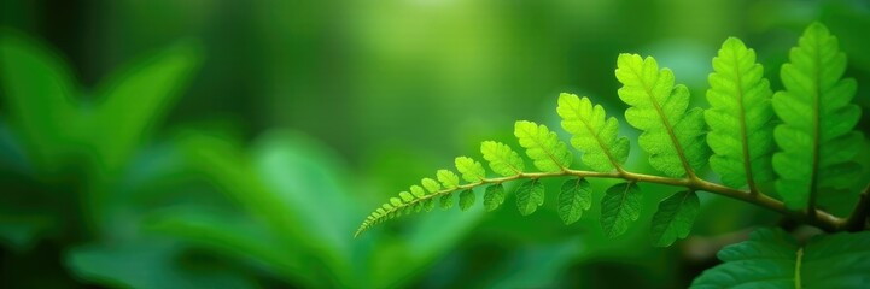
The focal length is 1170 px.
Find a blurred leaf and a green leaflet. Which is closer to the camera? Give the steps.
Blurred leaf: at (139, 100), depth ≈ 48.2 cm
Green leaflet: at (816, 119), depth ≈ 25.6 cm
Comparison: 25.6 < 48.2
Closer to the camera: green leaflet
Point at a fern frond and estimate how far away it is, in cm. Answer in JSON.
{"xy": [671, 145], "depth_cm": 27.3}
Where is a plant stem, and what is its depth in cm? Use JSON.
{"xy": [658, 180], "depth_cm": 27.3}
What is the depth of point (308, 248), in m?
0.40
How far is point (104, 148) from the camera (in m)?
0.47
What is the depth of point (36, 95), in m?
0.47
